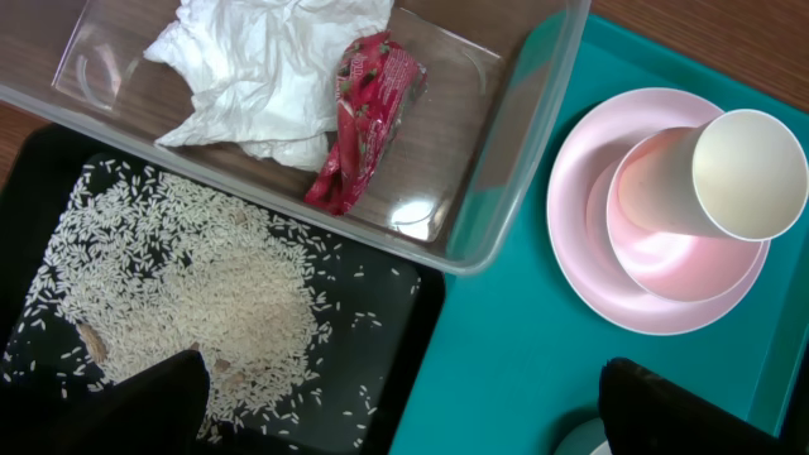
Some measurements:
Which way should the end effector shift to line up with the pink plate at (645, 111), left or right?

Right

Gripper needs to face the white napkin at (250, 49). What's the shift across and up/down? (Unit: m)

Left: 0.099 meters and up: 0.060 meters

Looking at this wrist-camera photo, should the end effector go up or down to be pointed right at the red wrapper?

Up

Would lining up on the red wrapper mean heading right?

No

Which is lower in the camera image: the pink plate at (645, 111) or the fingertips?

The fingertips

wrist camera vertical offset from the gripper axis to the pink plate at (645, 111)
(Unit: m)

Up: 0.013 meters

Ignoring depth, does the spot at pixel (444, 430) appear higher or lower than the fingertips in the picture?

Lower

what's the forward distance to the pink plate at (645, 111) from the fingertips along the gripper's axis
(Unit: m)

About 0.261 meters

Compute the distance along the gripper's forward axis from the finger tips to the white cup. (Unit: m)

About 0.180 meters

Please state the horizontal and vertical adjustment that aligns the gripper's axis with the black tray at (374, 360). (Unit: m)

Left: 0.022 meters and down: 0.147 meters

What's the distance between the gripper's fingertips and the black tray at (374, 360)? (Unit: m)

About 0.216 meters

